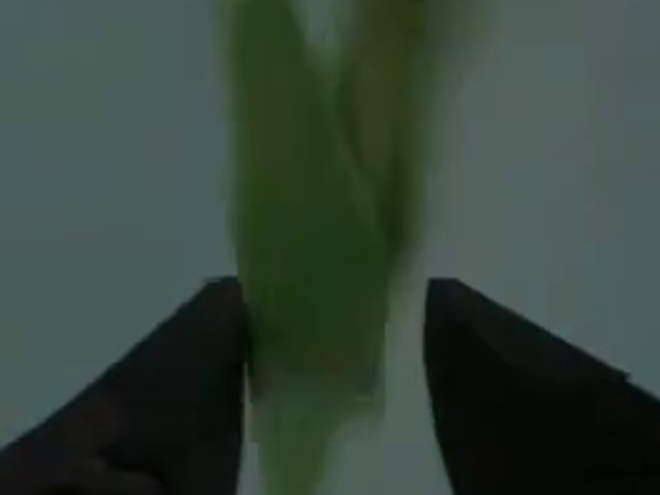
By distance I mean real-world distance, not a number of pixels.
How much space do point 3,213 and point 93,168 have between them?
2.9 cm

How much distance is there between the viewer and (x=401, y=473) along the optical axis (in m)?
0.272

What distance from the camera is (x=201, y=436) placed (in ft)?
0.232

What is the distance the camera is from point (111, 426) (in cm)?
6.6

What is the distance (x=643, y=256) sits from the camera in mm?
302

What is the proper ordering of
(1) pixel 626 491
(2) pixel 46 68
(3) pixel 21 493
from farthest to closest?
(2) pixel 46 68 → (1) pixel 626 491 → (3) pixel 21 493

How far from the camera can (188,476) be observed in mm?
66

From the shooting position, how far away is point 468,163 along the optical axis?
27.9 centimetres

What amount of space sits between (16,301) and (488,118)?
0.544ft

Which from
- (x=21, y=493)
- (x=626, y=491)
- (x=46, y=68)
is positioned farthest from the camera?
(x=46, y=68)

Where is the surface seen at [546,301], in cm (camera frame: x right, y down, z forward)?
(7.4, 1.8, 28.9)

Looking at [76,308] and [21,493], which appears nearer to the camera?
[21,493]

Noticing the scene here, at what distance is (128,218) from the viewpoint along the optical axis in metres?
0.244

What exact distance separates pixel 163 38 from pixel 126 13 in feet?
0.045

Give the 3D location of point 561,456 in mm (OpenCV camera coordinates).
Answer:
(19, 17, 71)

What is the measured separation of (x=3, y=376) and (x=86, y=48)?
0.100 metres

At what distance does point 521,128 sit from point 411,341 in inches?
3.29

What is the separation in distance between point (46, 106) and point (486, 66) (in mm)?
148

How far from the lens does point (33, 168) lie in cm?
23.5

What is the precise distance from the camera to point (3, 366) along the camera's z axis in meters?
0.232

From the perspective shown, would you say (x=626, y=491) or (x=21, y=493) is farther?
(x=626, y=491)

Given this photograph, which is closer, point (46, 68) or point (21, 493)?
point (21, 493)

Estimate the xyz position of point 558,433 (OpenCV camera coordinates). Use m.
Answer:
(0.019, 0.016, 0.071)
